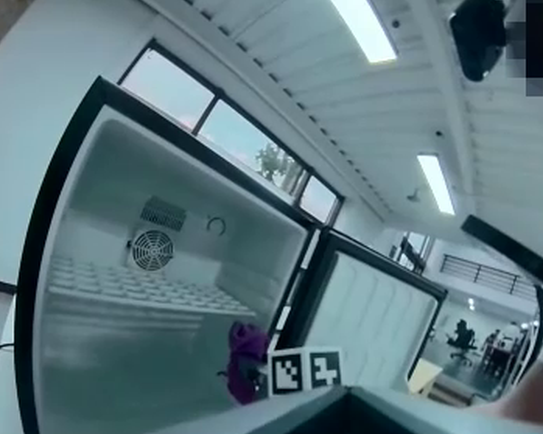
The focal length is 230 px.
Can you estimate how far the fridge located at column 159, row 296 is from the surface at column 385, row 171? 10.8 ft
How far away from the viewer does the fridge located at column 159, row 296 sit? 1.2 ft
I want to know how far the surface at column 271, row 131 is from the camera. 9.8 ft
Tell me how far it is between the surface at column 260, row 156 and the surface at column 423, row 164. 6.2 ft
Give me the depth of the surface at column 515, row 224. 6.7 ft
